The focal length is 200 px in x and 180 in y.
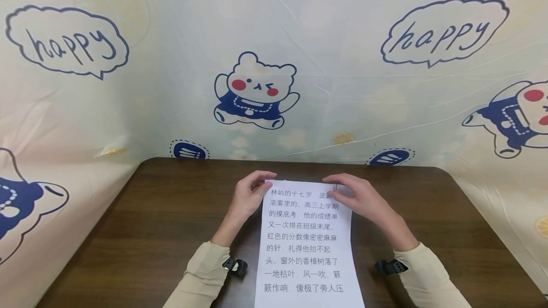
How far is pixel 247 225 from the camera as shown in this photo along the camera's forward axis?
0.535 m

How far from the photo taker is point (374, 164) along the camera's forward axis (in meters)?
0.686

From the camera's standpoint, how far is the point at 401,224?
37.1 cm

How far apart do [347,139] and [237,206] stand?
357 millimetres

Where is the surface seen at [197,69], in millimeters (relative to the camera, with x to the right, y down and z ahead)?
(-167, -187, 402)

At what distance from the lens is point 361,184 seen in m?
0.400

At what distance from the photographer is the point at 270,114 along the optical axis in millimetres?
491

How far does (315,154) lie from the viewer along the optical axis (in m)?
0.634

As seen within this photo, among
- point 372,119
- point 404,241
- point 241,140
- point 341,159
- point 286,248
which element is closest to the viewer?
point 404,241

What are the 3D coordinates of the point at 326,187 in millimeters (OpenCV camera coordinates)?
(106, 90, 479)

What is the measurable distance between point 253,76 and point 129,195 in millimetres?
496

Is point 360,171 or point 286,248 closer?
point 286,248

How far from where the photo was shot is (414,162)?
0.662 m

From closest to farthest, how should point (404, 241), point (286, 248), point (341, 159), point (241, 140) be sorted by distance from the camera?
point (404, 241) → point (286, 248) → point (241, 140) → point (341, 159)

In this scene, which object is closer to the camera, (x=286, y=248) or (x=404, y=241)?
(x=404, y=241)

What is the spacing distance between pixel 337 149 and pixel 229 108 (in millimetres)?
337

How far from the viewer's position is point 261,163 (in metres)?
0.698

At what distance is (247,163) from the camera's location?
0.690 m

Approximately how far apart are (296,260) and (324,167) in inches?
13.80

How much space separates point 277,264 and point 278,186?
0.599 ft

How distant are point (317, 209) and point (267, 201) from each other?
0.121 meters

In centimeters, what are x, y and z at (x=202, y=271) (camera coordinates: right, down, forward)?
(-12.7, 21.0, 32.2)

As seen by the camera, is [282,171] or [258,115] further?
[282,171]
